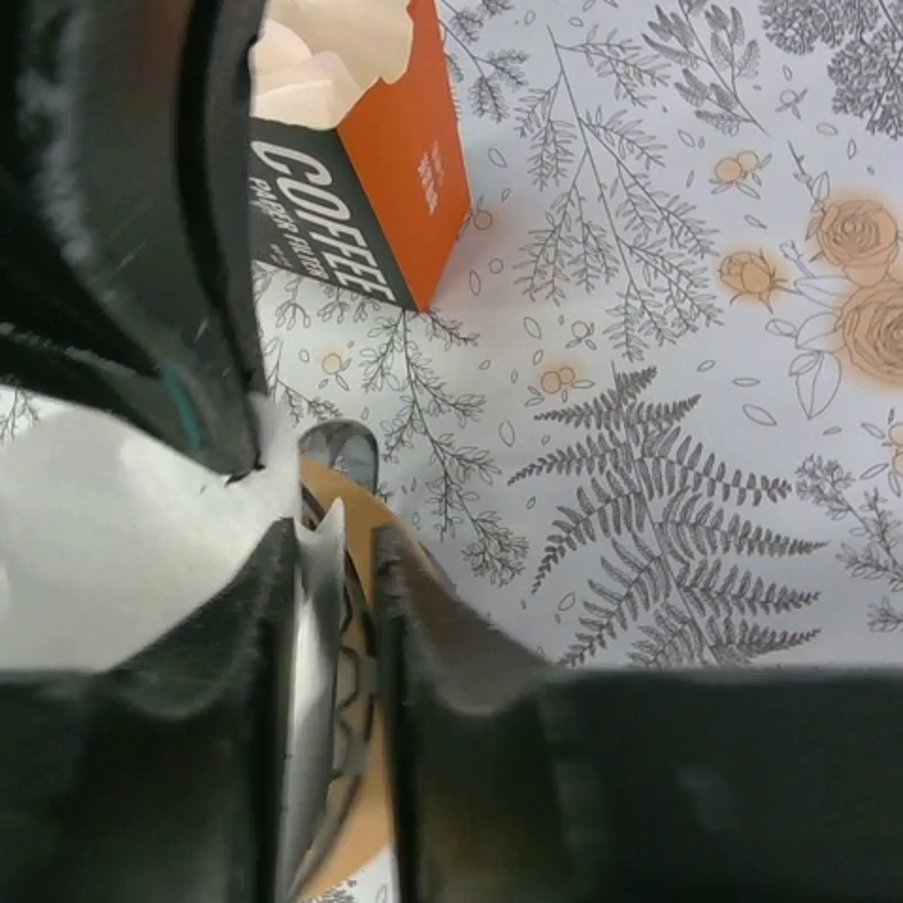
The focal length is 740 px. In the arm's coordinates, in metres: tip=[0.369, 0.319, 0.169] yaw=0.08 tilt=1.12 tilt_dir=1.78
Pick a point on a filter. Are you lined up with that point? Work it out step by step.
Filter: at (66, 545)
Spot straight below the gripper: (333, 540)
Error right in the image ~ -0.062 m
Error up in the image ~ 0.001 m
Image right, in the arm's axes = (cos(yaw), sin(yaw)) = (cos(0.08), sin(0.08)) = (0.997, 0.080)
Image up, in the arm's axes = (-sin(yaw), cos(yaw)) = (-0.080, 0.997)
Move = error right * image right + error up * image up = -0.062 * (0.997, 0.080) + 0.001 * (-0.080, 0.997) = (-0.062, -0.004) m
New position = tip + move = (0.369, 0.319) + (-0.062, -0.004) = (0.307, 0.315) m
Length of the move = sqrt((-0.062)**2 + (-0.004)**2) = 0.062 m
Lined up (within 0.02 m)? 0.062 >= 0.02, so no
